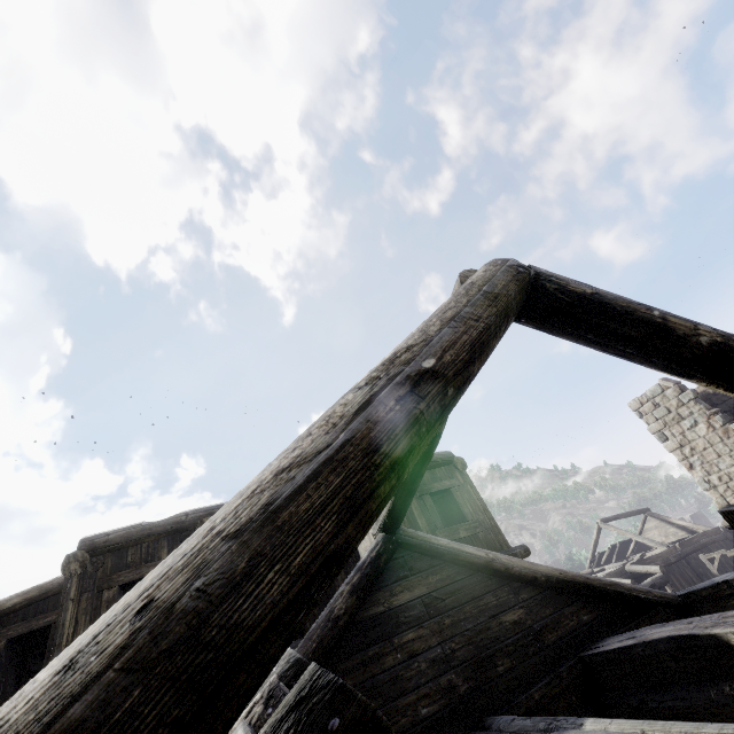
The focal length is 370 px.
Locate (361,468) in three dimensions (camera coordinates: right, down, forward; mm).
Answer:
(-17, 341, 1234)

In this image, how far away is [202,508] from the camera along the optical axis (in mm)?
7895

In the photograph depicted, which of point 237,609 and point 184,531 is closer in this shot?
point 237,609

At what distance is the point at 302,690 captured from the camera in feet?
3.39

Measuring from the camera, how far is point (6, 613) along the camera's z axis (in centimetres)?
756

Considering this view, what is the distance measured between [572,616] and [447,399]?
6.21m

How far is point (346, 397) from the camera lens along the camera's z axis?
1.51 m

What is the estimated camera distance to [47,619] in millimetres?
7645

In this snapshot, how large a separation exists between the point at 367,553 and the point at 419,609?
1.05 meters

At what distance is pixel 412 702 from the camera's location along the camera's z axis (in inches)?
180

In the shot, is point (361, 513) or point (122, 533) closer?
point (361, 513)

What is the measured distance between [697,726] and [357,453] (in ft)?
10.1

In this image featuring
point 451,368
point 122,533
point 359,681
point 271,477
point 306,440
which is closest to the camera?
point 271,477

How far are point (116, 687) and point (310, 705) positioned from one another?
0.51 meters

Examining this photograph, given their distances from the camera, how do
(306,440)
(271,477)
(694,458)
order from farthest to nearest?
(694,458)
(306,440)
(271,477)

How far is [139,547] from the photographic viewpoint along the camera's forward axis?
280 inches

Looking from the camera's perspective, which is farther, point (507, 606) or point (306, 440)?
point (507, 606)

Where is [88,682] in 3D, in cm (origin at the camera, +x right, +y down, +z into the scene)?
(-56, 64, 75)

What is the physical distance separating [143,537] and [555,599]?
7520mm

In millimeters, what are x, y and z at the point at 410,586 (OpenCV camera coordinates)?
(651, 3326, 5559)

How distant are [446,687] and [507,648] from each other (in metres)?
1.09

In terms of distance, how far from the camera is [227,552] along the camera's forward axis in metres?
0.95

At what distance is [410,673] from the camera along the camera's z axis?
4.79 m
